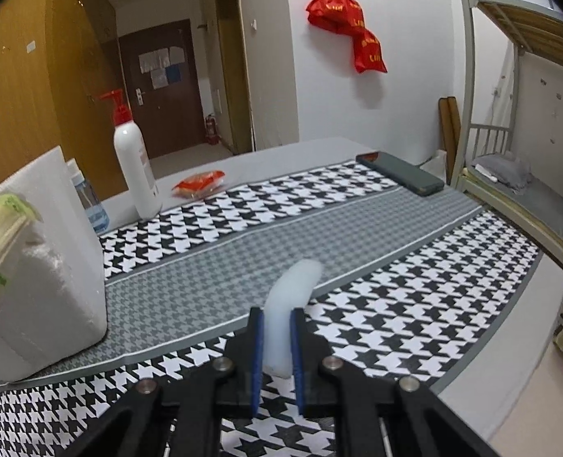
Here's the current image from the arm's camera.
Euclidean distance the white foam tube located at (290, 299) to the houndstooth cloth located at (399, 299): 11.3 cm
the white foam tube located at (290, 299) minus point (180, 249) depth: -13.7 cm
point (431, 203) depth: 31.9 cm
